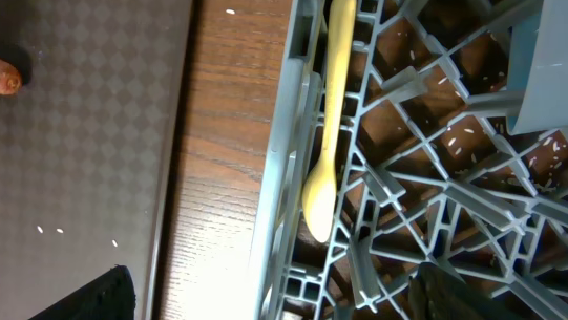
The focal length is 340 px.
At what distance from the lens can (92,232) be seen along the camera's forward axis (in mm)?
280

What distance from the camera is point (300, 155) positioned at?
0.638ft

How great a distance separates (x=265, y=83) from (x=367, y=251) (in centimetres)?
13.7

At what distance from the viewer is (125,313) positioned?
0.07m

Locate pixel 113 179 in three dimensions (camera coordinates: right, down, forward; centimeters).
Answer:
(-14.0, 1.6, 27.2)

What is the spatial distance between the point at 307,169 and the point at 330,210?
34mm

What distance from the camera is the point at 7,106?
27.9 cm

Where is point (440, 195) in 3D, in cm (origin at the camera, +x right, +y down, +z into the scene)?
(10.2, 2.3, 22.7)

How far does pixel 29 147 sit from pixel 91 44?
10.6cm

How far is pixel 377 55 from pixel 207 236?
0.19 meters

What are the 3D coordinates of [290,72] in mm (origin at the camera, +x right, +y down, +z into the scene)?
(3, -38, 150)

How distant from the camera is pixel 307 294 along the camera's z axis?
0.25m

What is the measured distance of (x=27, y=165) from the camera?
0.28m

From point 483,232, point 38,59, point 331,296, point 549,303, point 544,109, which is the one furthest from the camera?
point 38,59

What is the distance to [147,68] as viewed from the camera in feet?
0.85

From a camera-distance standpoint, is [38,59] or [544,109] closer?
[544,109]

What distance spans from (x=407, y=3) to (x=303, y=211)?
140 mm

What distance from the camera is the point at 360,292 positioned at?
0.17 meters

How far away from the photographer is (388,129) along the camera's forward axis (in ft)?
0.79

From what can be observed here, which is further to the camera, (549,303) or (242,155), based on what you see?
(242,155)

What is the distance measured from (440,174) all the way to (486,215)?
7.0cm

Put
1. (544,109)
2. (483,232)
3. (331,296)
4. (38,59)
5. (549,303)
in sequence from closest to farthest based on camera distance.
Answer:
(544,109) → (549,303) → (483,232) → (331,296) → (38,59)

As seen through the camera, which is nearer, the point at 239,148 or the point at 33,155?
the point at 239,148
